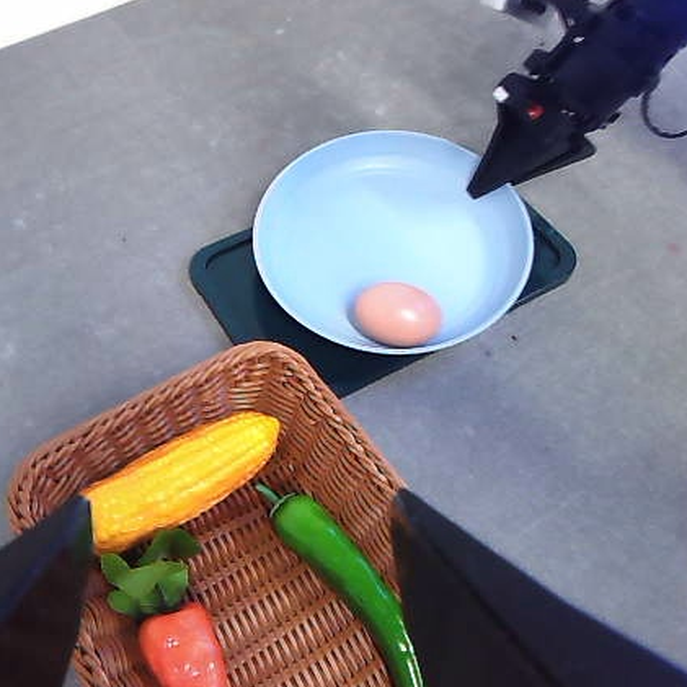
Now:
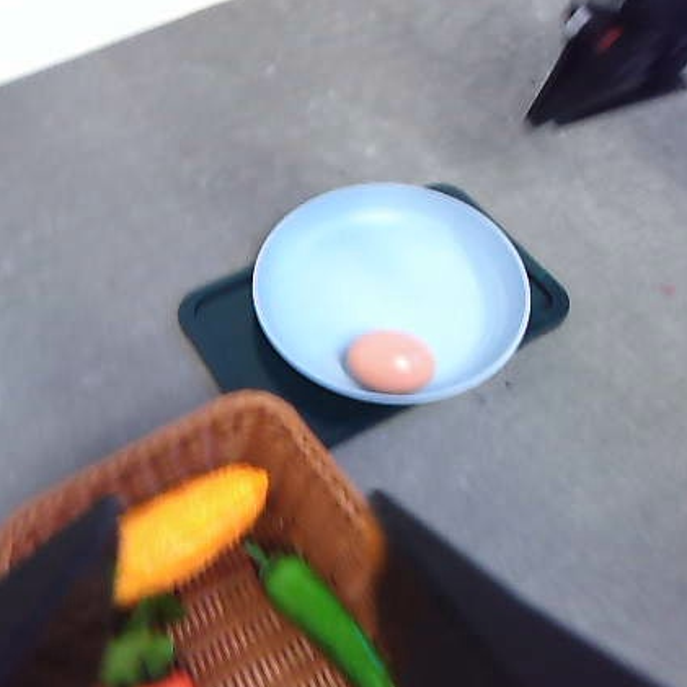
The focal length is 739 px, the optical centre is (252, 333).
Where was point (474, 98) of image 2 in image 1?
[483, 60]
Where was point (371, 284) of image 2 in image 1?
[379, 241]
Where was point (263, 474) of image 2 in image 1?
[275, 420]
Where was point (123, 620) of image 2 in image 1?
[138, 553]
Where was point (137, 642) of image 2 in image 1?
[154, 572]
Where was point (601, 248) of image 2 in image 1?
[607, 207]
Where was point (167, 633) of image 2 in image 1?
[181, 566]
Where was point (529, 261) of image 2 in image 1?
[537, 218]
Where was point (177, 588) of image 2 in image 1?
[190, 523]
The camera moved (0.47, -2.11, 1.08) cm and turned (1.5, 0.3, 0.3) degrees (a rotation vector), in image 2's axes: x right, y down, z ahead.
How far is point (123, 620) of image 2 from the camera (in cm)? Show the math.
Match in image 1: (138, 553)
Lens distortion: small
Corrected for the turn = (138, 553) rotated by (-1.5, -0.3, -0.3) degrees = (134, 575)
Shift in y = 575 - 620 = -45 px
Pixels from centre = 575 - 333 = 242 px
Depth = (focal length × move down - pixels from centre × move ahead) / shift = (739 × (-2.11) - 242 × 1.08) / (-45) = (-1559.29 - 261.36) / (-45) = -1820.65 / (-45) = 40.5 cm
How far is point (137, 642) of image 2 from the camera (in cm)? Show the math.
Match in image 1: (154, 572)
Lens distortion: small
Corrected for the turn = (154, 572) rotated by (-1.5, -0.3, -0.3) degrees = (150, 594)
Shift in y = 594 - 642 = -48 px
Pixels from centre = 594 - 333 = 261 px
Depth = (focal length × move down - pixels from centre × move ahead) / shift = (739 × (-2.11) - 261 × 1.08) / (-48) = (-1559.29 - 281.88) / (-48) = -1841.17 / (-48) = 38.4 cm
